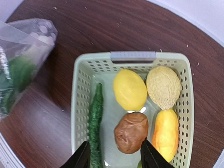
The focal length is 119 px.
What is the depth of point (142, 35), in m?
0.295
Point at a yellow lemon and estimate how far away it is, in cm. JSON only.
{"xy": [129, 89], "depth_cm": 21.4}
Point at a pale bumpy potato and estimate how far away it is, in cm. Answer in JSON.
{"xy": [163, 86], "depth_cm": 19.4}
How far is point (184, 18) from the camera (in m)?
0.295
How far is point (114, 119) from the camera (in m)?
0.258
